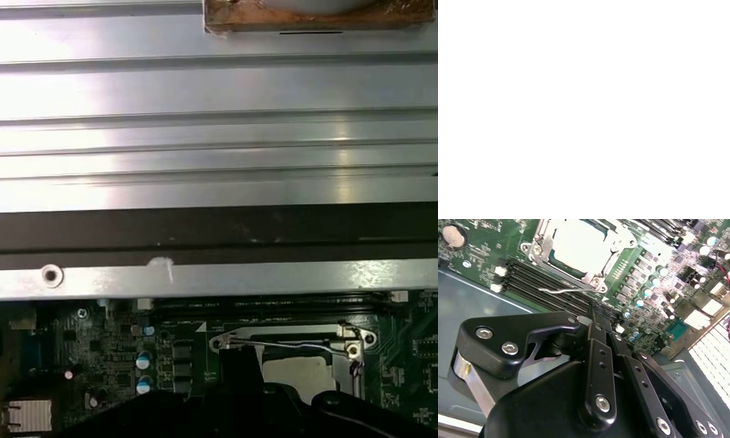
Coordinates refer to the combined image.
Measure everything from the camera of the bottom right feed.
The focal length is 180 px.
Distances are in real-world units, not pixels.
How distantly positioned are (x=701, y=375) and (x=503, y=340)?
0.190m

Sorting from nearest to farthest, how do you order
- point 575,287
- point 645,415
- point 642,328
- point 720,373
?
point 645,415, point 720,373, point 575,287, point 642,328

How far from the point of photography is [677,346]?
22.3cm

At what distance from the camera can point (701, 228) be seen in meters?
0.159

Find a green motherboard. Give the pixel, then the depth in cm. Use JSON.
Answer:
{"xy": [479, 260], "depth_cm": 19.5}

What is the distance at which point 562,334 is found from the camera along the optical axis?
0.106 metres

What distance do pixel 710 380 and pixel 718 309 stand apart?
0.243 feet

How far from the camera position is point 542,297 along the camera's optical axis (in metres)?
0.214

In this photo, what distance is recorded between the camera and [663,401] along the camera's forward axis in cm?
9.5

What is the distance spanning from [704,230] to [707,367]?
13.4 centimetres

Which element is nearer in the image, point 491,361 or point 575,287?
point 491,361

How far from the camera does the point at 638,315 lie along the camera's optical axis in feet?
0.740

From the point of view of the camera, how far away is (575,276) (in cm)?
19.9

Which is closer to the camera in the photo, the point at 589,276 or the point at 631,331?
the point at 589,276

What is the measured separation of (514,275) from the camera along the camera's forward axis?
199 mm

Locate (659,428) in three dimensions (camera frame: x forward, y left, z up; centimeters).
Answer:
(6.2, -2.6, -3.5)

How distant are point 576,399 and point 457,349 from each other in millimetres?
52

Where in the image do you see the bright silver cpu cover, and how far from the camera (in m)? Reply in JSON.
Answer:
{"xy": [543, 236], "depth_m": 0.175}

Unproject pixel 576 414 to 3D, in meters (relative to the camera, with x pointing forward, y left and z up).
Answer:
(0.063, 0.002, -0.030)
